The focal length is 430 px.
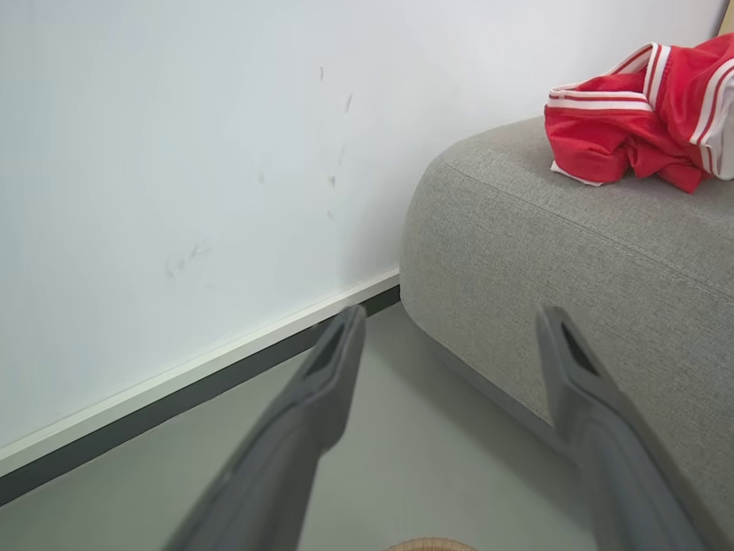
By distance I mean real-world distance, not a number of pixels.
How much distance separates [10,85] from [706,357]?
582 millimetres

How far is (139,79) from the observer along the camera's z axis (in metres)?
0.428

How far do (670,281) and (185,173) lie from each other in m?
0.473

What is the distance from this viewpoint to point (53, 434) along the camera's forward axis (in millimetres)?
507

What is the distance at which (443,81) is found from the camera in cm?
63.3

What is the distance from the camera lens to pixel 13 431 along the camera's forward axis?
49.3 centimetres

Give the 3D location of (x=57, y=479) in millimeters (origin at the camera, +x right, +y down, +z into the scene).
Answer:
(-351, 233, 527)

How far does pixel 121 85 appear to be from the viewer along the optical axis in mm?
423

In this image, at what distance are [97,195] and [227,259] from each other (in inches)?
5.84

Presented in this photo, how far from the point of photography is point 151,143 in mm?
456

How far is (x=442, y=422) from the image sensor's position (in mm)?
566

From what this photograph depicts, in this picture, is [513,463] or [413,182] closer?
[513,463]

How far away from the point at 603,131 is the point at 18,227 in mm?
522

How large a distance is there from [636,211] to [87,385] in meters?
0.598

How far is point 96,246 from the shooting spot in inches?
18.38

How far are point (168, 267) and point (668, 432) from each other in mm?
529

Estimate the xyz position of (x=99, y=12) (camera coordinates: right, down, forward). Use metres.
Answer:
(-0.214, -0.212, 0.391)

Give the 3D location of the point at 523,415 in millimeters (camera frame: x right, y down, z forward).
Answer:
(177, 160, 460)

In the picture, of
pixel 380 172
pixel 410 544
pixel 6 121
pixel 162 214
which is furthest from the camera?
pixel 380 172

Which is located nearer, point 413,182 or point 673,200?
point 673,200

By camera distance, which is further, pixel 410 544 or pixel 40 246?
pixel 40 246

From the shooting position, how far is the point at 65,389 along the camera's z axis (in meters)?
0.509

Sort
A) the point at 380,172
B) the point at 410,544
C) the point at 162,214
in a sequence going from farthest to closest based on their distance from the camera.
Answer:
the point at 380,172, the point at 162,214, the point at 410,544
